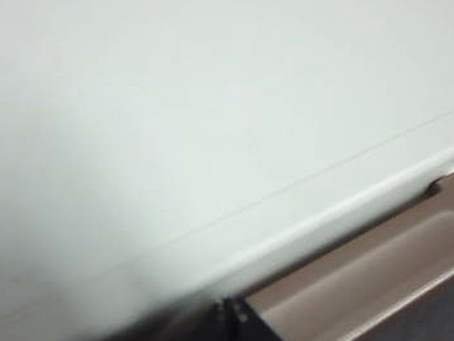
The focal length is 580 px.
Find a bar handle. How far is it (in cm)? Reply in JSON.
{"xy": [382, 268], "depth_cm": 17.1}
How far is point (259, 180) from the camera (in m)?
0.168
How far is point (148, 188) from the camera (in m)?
0.162
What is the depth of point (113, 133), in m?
0.173
